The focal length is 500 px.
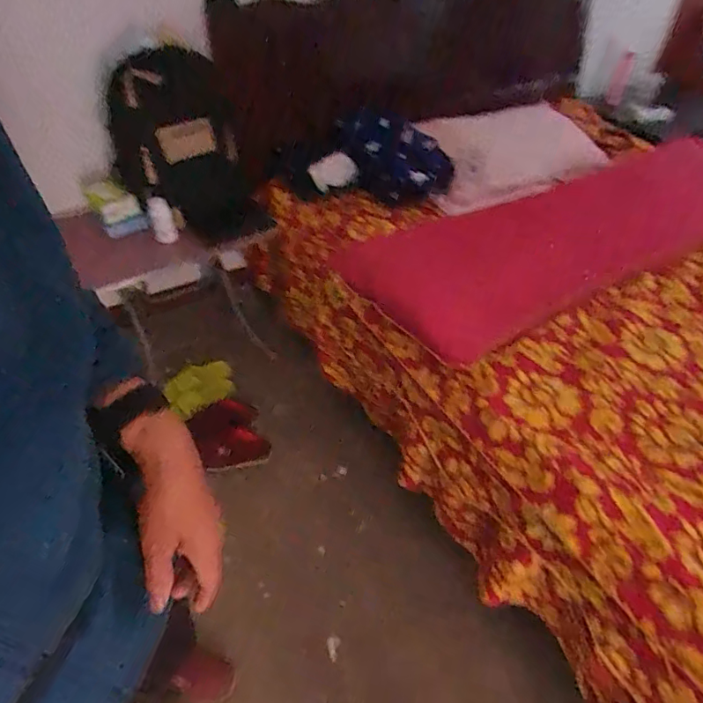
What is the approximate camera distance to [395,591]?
1217 millimetres

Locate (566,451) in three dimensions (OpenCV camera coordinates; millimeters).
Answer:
(381, 177, 880)

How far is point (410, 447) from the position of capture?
117.2 cm

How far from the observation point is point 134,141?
3.886ft

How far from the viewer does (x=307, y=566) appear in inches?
50.53

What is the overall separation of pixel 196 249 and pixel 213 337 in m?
0.304

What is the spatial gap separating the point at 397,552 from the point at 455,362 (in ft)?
1.878

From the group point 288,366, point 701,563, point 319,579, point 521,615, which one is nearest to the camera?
point 701,563

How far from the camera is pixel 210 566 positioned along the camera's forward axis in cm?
40.0

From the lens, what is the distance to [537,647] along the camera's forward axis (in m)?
1.072

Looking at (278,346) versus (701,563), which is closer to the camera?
(701,563)

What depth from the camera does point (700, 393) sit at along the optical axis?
102.7cm

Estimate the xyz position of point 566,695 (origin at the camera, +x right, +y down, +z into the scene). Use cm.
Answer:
(43.7, 69.8, 100.6)

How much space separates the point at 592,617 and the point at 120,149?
4.617ft

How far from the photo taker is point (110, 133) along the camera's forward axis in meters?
1.207

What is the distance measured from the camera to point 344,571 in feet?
4.174

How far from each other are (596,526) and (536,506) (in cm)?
10.3

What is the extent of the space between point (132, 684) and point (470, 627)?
88.3 centimetres

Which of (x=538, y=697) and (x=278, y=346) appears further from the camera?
(x=278, y=346)

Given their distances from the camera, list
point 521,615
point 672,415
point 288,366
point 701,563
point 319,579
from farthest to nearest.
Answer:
point 288,366, point 319,579, point 521,615, point 672,415, point 701,563

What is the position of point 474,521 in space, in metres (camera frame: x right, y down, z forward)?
(0.264, 0.365, 1.066)

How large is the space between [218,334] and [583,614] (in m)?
1.332

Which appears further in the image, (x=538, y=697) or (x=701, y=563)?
(x=538, y=697)
